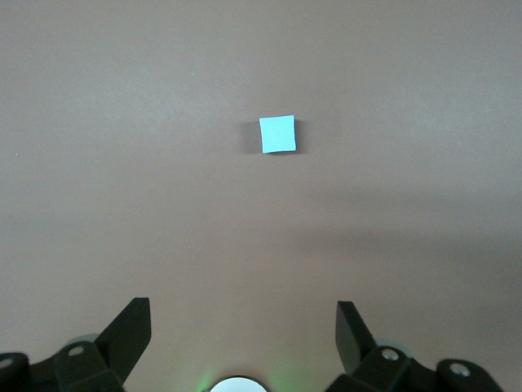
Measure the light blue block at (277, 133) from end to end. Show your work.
True span ≈ 5.9 cm
Edges: (276, 117), (279, 151)
Span in the image = √((279 − 276)² + (151 − 117)²) = 34 px
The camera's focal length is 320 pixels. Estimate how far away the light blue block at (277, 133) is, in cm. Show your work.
Depth = focal length × true span ÷ span in the image = 320 × 5.9 ÷ 34 = 55.5 cm
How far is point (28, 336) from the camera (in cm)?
68.5
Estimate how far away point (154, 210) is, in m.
0.638
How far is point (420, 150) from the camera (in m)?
0.615
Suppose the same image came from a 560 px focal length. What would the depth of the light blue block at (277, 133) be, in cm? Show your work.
Depth = focal length × true span ÷ span in the image = 560 × 5.9 ÷ 34 = 97.2 cm
